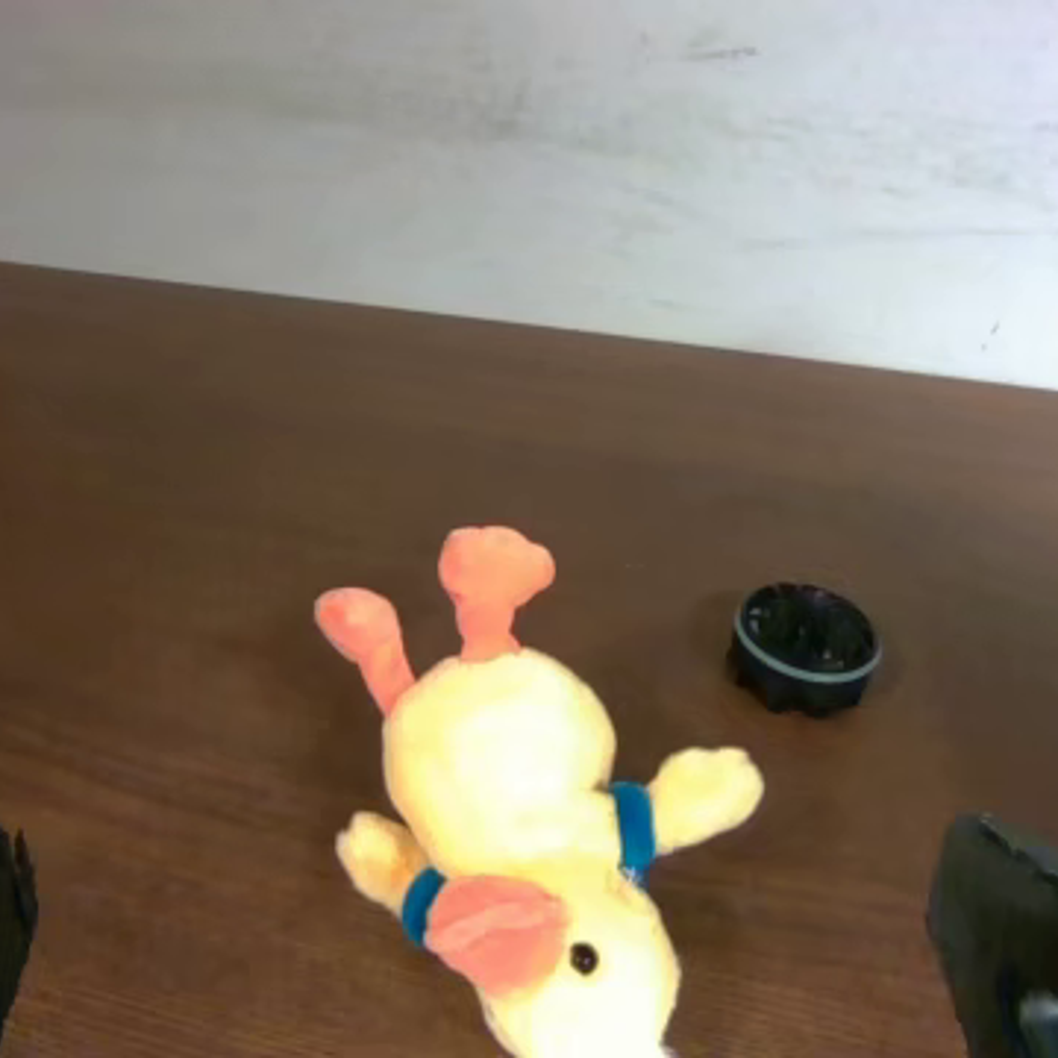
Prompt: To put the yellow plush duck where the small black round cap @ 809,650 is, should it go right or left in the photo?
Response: Right.

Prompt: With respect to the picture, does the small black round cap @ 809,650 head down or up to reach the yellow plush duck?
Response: Down.

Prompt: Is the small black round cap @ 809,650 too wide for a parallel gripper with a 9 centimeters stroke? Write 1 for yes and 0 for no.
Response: 0

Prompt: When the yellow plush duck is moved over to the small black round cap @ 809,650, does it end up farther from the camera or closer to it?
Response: Farther.

